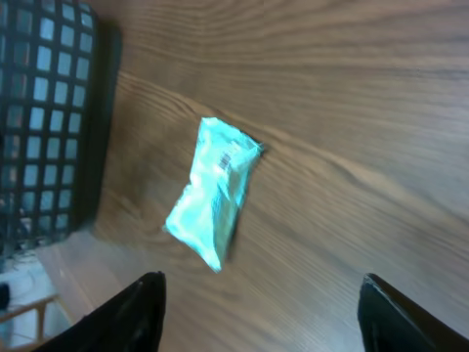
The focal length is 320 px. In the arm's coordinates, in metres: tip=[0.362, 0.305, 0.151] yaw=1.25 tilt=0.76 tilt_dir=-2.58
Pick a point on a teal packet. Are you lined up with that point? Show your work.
Teal packet: at (203, 214)
Where the gripper would land if it went straight down: (395, 229)
Error right in the picture ~ -0.165 m
Error up in the picture ~ 0.002 m
Picture right, in the arm's axes = (cos(yaw), sin(yaw)) = (cos(1.25), sin(1.25)) = (0.315, 0.949)
Picture up, in the arm's axes = (-sin(yaw), cos(yaw)) = (-0.949, 0.315)
Move = error right * picture right + error up * picture up = -0.165 * (0.315, 0.949) + 0.002 * (-0.949, 0.315) = (-0.054, -0.156) m
Target = tip + move = (0.362, 0.305) + (-0.054, -0.156) = (0.308, 0.149) m
Length of the move = sqrt((-0.054)**2 + (-0.156)**2) = 0.165 m
Lined up (within 0.02 m)? 0.165 >= 0.02, so no
